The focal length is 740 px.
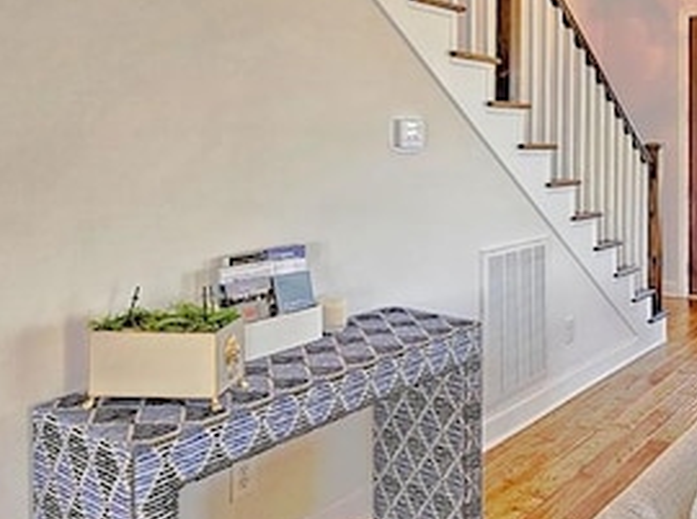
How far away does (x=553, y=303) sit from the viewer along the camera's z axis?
11.5 ft

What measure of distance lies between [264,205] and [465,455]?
1.01m

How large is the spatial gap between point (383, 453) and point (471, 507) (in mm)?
361

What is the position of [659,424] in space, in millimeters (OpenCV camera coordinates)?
(1420, 760, 3297)

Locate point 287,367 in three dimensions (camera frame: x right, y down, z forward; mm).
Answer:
(-133, 269, 2101)

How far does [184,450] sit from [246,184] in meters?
0.81

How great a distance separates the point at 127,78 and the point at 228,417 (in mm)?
863

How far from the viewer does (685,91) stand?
5.22 metres

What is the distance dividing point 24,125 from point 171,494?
0.87 m

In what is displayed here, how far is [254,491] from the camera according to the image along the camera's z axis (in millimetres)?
2424

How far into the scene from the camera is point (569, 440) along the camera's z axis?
3.25 m

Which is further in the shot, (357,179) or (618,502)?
(357,179)

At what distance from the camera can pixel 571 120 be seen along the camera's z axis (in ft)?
11.8

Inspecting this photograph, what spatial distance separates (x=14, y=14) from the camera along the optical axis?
179 centimetres

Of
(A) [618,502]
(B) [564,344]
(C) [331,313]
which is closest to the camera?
(A) [618,502]

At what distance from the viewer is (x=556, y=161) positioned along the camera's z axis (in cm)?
364

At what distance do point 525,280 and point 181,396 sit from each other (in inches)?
72.9

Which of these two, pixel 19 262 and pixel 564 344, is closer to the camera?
pixel 19 262

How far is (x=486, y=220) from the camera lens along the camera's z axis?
10.0 ft

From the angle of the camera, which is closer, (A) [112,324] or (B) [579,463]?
(A) [112,324]

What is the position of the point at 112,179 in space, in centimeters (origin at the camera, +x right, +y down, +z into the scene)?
(-55, -21, 200)

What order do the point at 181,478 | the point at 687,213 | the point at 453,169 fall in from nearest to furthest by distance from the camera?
1. the point at 181,478
2. the point at 453,169
3. the point at 687,213

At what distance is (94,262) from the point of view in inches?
79.4
